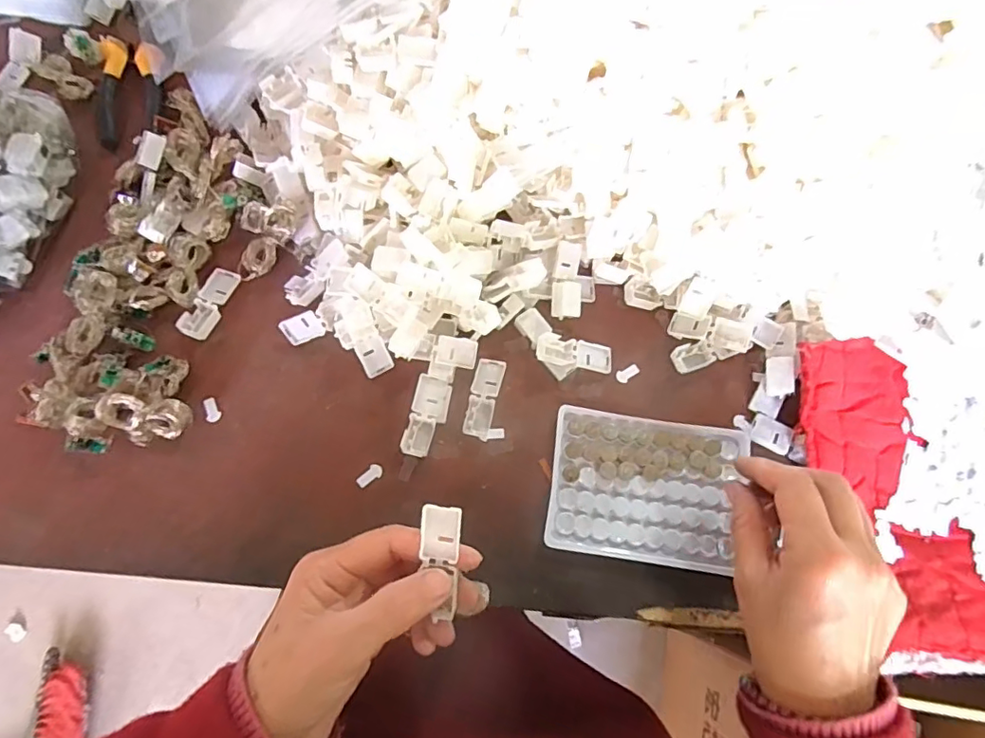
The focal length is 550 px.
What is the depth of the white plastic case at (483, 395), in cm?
38.5
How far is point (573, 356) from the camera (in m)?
0.387
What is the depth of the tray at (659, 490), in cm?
36.4
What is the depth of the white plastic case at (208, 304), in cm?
40.1
